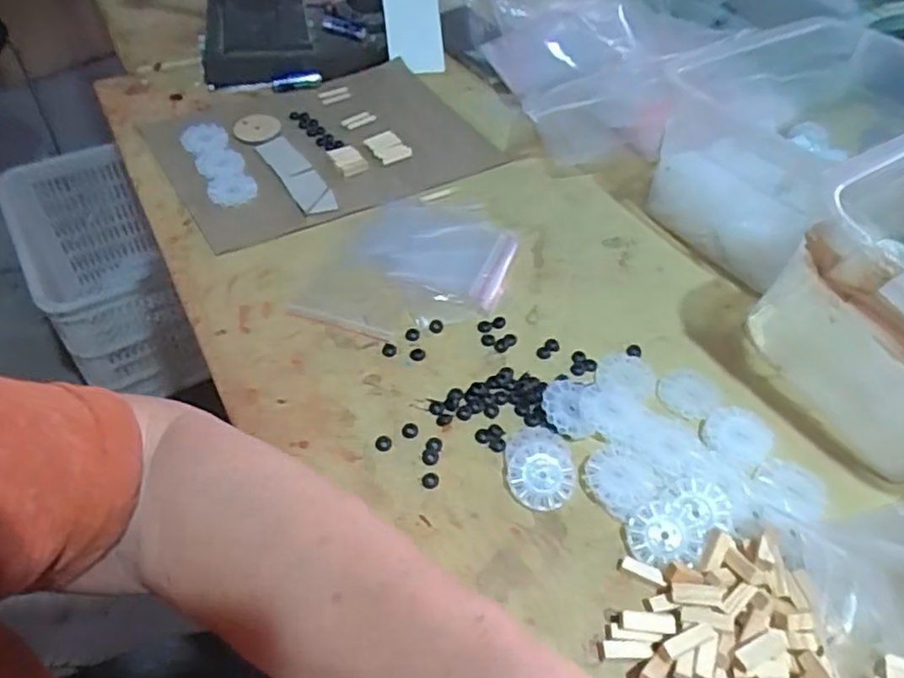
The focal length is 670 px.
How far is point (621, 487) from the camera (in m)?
0.394
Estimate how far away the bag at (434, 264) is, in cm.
53.2
